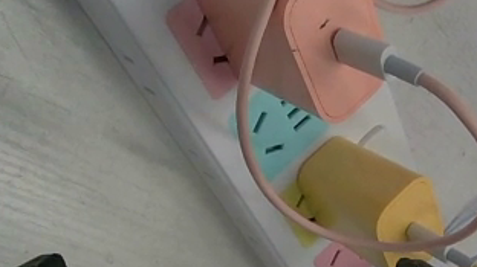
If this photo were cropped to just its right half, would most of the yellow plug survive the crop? yes
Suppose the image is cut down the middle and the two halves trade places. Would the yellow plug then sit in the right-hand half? no
